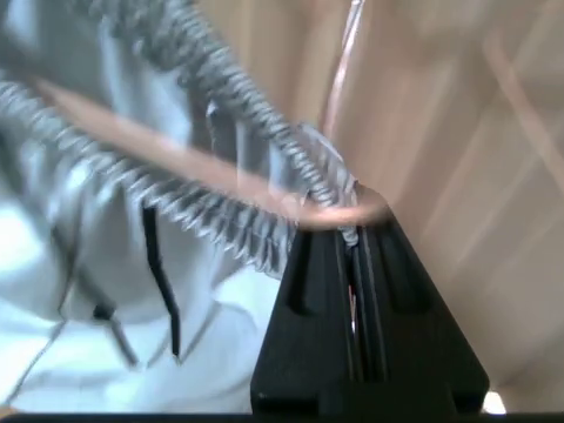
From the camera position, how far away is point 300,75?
0.689 metres

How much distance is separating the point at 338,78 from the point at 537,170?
0.362 metres

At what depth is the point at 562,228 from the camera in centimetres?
61.0

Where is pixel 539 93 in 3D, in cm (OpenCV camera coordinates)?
(36.8, -16.9, 50.9)

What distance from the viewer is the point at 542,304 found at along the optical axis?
28.56 inches

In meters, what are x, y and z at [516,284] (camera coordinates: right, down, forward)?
(0.475, 0.149, 0.728)

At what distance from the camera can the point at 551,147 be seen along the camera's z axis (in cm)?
54.4

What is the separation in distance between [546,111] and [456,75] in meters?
0.139

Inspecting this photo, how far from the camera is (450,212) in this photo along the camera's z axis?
709 mm

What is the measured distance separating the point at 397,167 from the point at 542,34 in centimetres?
31.0

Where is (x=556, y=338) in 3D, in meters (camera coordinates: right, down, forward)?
(0.591, 0.275, 0.762)

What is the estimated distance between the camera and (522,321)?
778 mm

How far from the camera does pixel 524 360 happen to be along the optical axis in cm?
85.3

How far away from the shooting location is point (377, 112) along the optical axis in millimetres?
661

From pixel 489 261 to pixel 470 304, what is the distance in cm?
14.9

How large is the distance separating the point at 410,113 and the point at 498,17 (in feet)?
0.626

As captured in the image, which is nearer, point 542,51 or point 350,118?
point 542,51

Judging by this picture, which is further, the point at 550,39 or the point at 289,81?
the point at 289,81

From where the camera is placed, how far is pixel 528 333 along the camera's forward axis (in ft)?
2.586

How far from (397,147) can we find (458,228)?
8.14 inches
